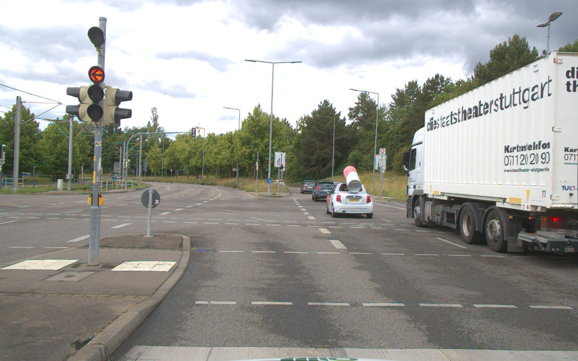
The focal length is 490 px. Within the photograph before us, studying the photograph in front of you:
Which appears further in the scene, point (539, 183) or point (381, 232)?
point (381, 232)

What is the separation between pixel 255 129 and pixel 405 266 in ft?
179

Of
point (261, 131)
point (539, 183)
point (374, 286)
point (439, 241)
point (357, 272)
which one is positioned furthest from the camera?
point (261, 131)

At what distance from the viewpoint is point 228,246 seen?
34.8 feet

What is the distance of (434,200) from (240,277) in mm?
9814

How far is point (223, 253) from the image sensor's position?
9.87m

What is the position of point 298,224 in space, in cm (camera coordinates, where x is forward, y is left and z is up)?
(1656, -15, -152)

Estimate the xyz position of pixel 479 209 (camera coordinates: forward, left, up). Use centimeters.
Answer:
(1167, -445, -73)

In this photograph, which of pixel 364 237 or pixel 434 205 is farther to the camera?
pixel 434 205

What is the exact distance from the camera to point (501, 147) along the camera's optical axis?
34.2 ft

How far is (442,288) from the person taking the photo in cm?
700

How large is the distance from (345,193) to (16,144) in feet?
202

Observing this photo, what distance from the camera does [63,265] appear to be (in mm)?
7966

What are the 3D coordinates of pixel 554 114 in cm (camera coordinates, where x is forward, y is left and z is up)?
(850, -455, 105)

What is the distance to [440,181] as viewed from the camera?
14.3m

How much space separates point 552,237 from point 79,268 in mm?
8195

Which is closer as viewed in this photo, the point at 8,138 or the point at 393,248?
the point at 393,248

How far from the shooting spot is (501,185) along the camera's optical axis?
34.1ft

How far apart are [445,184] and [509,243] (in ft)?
12.4

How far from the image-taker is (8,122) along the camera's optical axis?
6759 cm

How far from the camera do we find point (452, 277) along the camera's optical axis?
7.78m

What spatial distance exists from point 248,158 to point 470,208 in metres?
50.9

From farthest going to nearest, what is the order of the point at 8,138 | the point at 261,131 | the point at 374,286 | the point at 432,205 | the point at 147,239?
the point at 8,138 > the point at 261,131 > the point at 432,205 > the point at 147,239 > the point at 374,286
